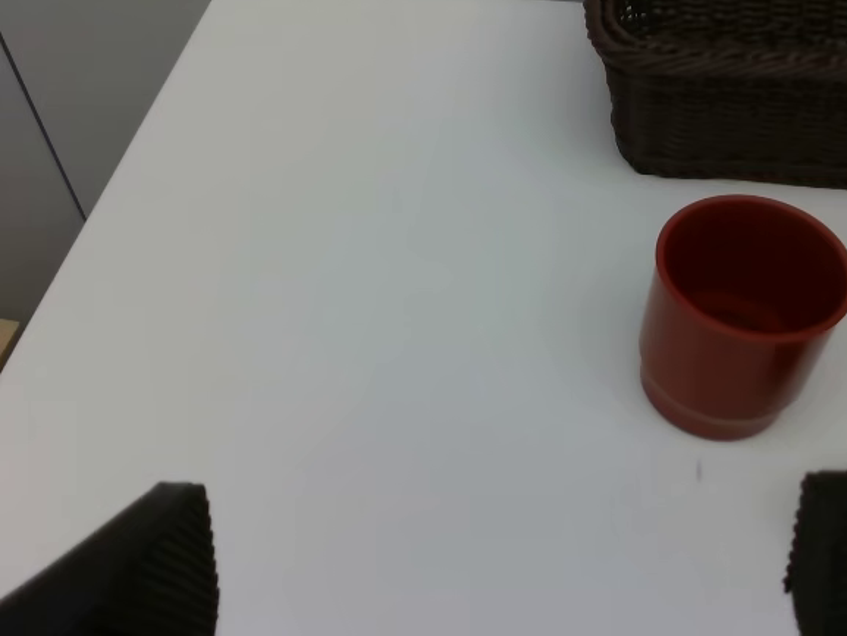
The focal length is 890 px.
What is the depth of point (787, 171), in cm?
50.6
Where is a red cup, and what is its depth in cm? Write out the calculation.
Location: (755, 284)
Endpoints: (666, 418), (793, 208)
Span in pixels = sqrt((793 - 666)^2 + (418 - 208)^2) = 245 px
Real span: about 10.9 cm
Depth = focal length * real span / span in pixels = 890 * 10.9 / 245 = 39.6 cm
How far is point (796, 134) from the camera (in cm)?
47.9
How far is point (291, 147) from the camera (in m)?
0.526
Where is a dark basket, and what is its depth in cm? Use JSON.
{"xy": [768, 55], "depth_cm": 43.4}
